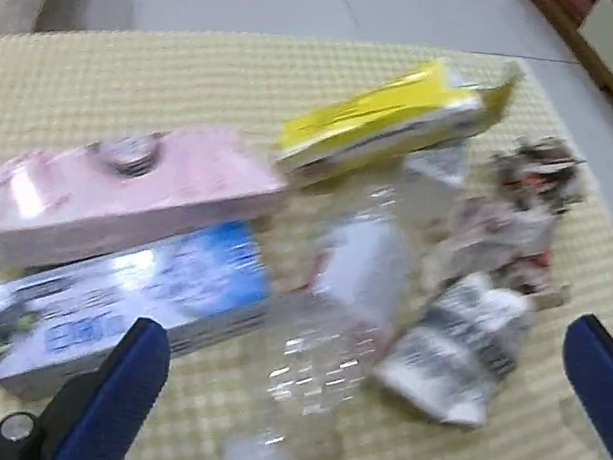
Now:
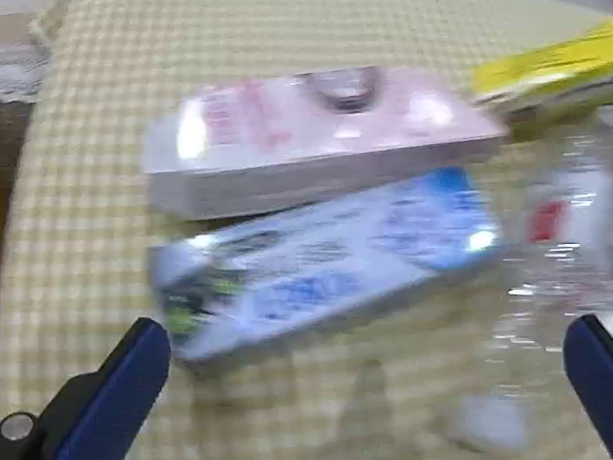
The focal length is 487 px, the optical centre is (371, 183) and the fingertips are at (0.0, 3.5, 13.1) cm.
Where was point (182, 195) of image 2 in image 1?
out of view
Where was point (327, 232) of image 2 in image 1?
[112, 279]
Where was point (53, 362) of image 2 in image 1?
out of view
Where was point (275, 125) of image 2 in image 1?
[61, 190]
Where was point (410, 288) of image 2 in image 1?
[179, 331]
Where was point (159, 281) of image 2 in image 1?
out of view
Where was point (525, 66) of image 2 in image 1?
[328, 118]
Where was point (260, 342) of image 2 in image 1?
[47, 370]
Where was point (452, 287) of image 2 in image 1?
[240, 331]
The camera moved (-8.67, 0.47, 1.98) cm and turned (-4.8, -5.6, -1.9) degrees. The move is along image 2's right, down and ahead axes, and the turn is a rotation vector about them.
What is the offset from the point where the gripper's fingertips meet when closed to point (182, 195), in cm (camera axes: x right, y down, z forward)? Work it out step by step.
Match in image 1: out of view, so can't triangulate
Depth ≈ 17.1 cm
Right of the camera ≈ -7.0 cm
Down from the camera ≈ 0.4 cm
From the fingertips = (right, down, depth) - fingertips = (-7.0, 0.4, 17.1) - (0.0, 3.5, 13.1) = (-7.0, -3.1, 4.0) cm
Is that point where the fingertips would close? no
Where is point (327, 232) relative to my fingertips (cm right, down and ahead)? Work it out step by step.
Match in image 1: (112, 279)
Lens distortion: too large to triangulate
Depth ≈ 19.3 cm
Right of the camera = (x - centre x) · depth / focal length = (327 - 371) · 19.3 / 487 = -1.7 cm
Down from the camera = (y - centre y) · depth / focal length = (232 - 183) · 19.3 / 487 = 1.9 cm
From the fingertips = (right, down, depth) - fingertips = (-1.7, 1.9, 19.3) - (0.0, 3.5, 13.1) = (-1.7, -1.6, 6.2) cm
Is that point where the fingertips would close? no
